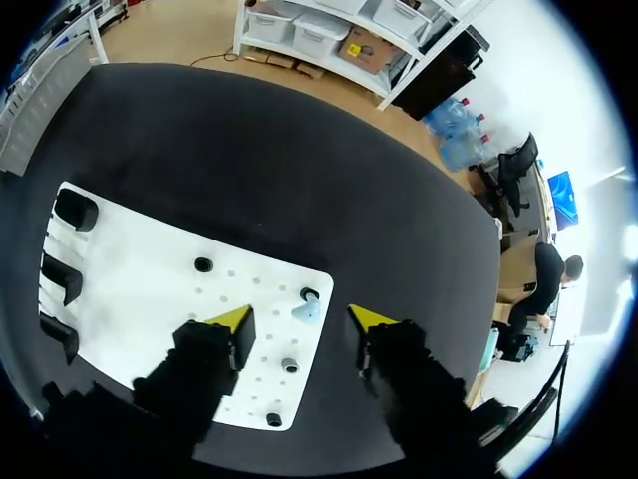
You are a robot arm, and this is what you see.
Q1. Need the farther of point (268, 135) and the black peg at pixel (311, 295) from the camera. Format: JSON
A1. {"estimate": "point (268, 135)"}

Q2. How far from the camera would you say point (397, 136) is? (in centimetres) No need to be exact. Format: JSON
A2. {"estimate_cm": 129}

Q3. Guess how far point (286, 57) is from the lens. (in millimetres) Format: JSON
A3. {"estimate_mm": 1077}

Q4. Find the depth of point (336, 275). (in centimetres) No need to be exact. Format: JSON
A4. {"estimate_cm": 17}

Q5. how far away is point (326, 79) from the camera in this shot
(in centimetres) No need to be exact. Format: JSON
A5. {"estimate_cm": 120}

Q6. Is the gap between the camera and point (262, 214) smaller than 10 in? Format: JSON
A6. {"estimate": true}

